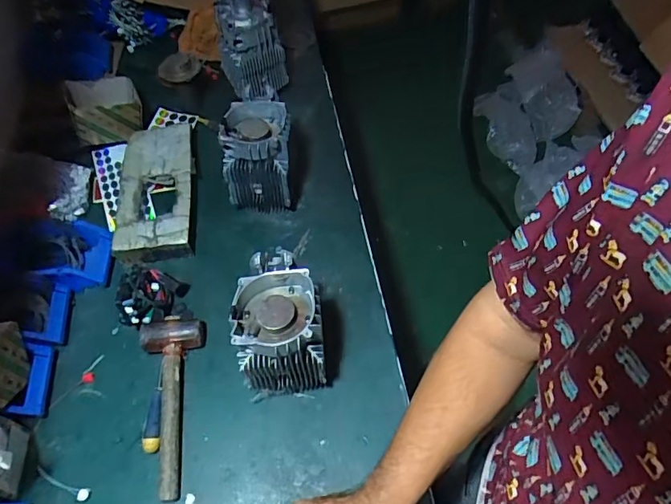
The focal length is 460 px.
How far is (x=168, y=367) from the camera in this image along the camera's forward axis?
74.3 centimetres

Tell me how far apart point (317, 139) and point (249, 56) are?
0.828 feet

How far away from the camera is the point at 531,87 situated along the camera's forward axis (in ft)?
7.13

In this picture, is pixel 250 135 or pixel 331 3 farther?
pixel 331 3

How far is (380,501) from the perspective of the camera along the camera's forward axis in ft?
1.48

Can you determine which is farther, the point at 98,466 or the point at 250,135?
the point at 250,135

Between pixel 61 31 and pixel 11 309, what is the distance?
727 millimetres

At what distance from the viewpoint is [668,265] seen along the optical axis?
20.5 centimetres

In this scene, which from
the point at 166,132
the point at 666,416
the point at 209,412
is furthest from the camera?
the point at 166,132

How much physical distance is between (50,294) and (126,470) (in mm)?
346

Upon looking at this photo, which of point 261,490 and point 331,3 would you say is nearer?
point 261,490

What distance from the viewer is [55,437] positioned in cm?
71.9

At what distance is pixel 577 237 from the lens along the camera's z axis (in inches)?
12.07

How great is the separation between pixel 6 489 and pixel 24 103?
82.7cm

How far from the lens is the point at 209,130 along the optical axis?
1.07m

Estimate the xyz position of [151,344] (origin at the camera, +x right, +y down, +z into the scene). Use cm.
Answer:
(-30.4, 15.3, 75.3)

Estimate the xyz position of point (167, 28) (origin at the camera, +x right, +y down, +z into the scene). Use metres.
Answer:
(-0.488, -0.649, 1.323)

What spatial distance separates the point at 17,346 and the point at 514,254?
29.06 inches

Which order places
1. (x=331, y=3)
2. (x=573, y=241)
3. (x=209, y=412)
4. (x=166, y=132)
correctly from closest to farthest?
(x=573, y=241) → (x=209, y=412) → (x=166, y=132) → (x=331, y=3)

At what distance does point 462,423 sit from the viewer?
0.43 metres

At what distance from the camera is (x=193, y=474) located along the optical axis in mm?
696

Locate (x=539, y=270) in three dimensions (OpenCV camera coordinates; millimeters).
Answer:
(154, 14, 345)

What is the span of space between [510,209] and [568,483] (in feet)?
6.90
